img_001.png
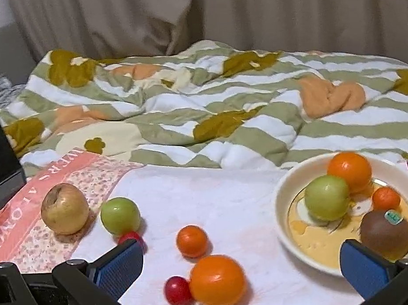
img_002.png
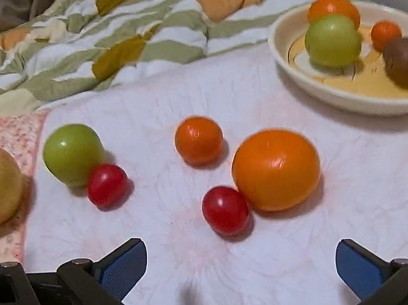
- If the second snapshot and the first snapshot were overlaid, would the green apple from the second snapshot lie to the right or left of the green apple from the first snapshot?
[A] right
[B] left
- B
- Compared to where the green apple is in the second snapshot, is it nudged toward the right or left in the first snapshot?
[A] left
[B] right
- B
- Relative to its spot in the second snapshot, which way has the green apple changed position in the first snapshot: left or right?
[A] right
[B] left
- A
